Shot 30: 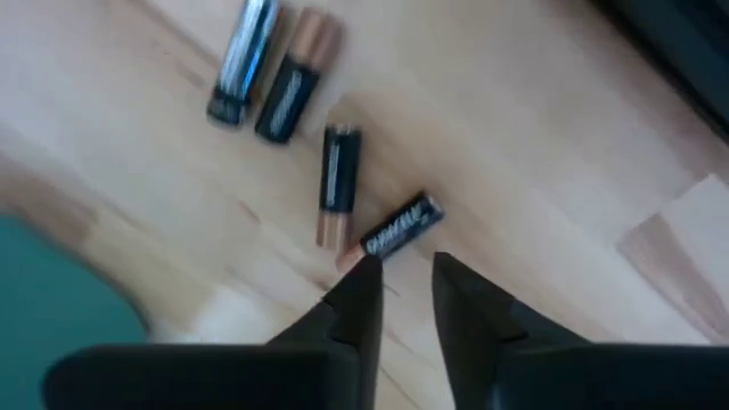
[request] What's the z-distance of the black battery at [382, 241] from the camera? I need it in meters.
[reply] 0.14m
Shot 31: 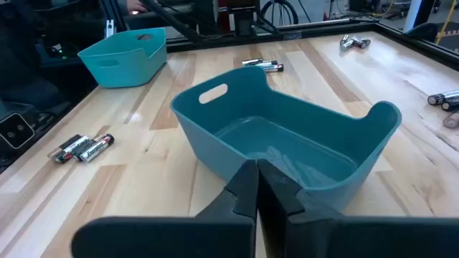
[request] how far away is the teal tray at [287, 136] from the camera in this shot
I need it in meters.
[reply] 0.31m
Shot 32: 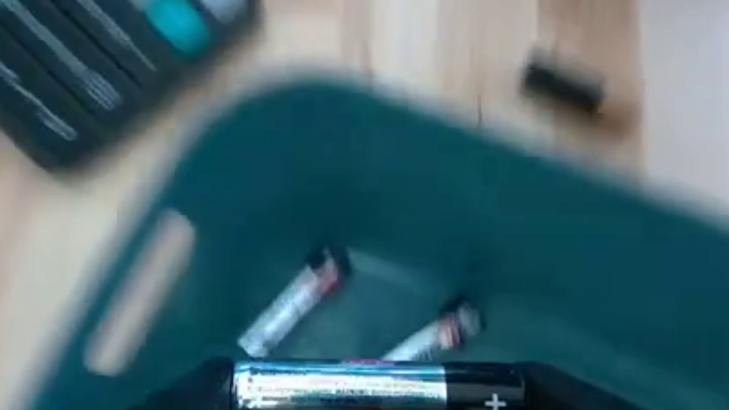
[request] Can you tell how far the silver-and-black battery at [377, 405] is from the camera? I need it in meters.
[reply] 0.10m
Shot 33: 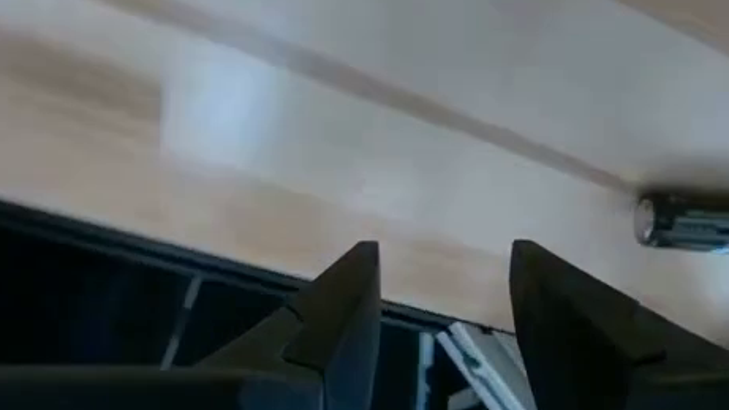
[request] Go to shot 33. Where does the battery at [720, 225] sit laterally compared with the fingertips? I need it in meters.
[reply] right by 0.07m
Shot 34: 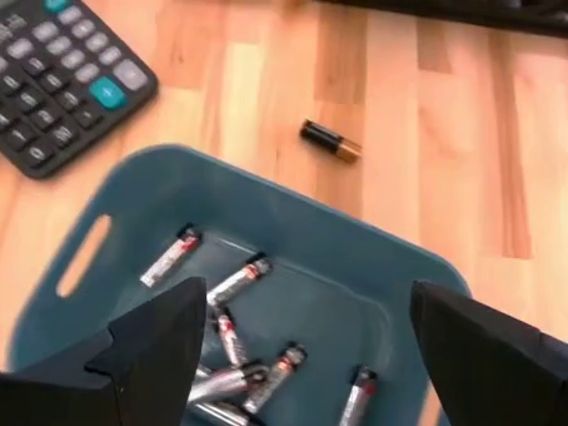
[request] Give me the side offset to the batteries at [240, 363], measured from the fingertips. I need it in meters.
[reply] left by 0.03m
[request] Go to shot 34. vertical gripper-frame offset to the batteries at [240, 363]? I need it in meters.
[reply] down by 0.11m
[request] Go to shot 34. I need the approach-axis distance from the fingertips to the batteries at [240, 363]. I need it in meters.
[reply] 0.11m
